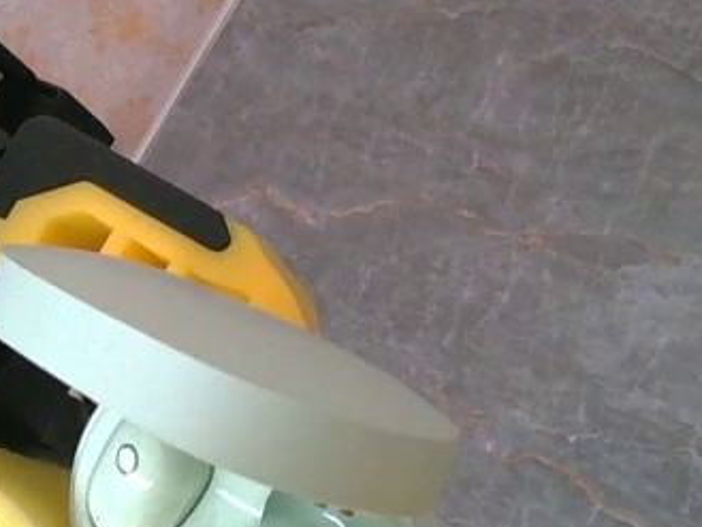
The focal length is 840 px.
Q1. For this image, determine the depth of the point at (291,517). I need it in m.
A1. 0.100 m

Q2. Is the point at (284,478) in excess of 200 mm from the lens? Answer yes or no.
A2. No

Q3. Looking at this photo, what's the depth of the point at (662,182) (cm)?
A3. 38.1 cm

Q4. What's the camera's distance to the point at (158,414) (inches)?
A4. 3.0 in

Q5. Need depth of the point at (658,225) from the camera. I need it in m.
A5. 0.376 m

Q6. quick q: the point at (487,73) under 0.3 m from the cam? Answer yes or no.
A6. No

